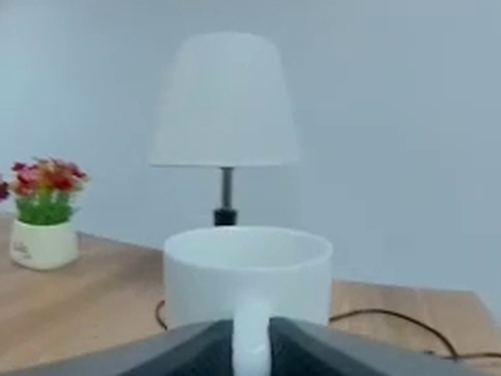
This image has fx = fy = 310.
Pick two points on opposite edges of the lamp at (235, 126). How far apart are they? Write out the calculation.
Actual span ≈ 17.8 cm
Edges: (172, 64), (275, 165)
Span in the image = √((275 − 172)² + (165 − 64)²) = 144 px
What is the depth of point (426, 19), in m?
0.55
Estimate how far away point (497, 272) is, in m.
0.48
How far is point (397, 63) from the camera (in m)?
0.57
